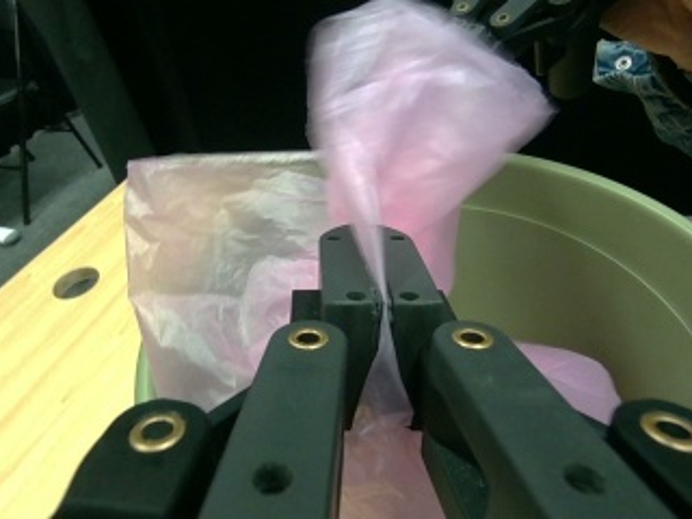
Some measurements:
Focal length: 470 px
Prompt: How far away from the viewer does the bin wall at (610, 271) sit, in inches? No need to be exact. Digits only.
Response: 9

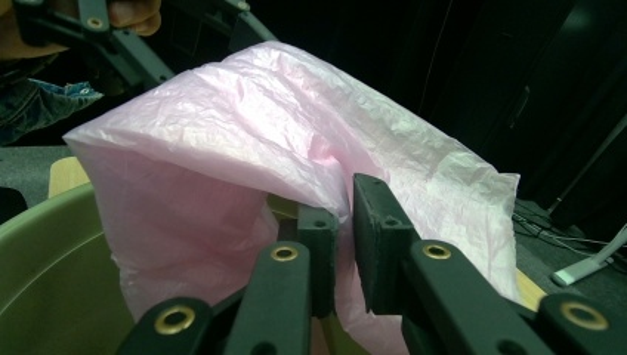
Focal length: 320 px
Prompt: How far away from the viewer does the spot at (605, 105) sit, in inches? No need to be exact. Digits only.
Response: 65

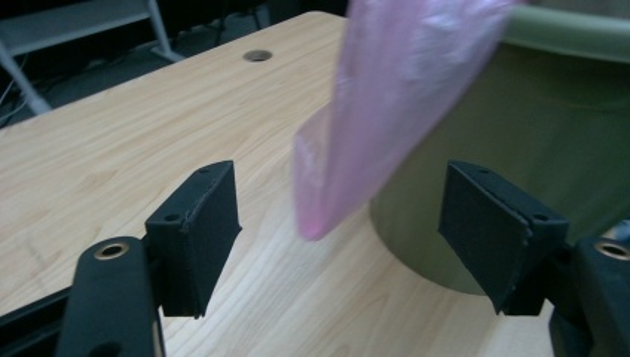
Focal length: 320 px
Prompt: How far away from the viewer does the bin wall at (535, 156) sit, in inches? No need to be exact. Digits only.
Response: 6

